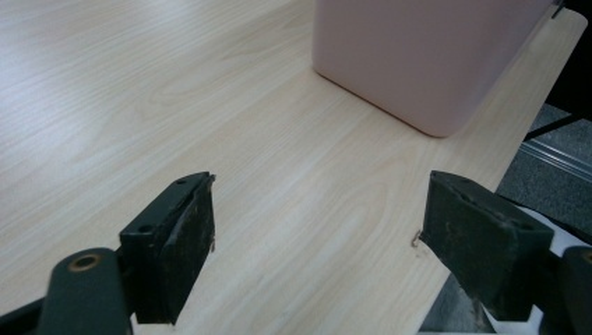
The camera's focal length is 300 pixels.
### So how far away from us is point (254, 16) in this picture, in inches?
13.9

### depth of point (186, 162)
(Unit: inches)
8.6

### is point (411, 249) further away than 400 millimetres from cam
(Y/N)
N

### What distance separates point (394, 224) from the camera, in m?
0.194

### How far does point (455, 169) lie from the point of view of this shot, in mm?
223

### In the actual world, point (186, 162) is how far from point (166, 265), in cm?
16.1

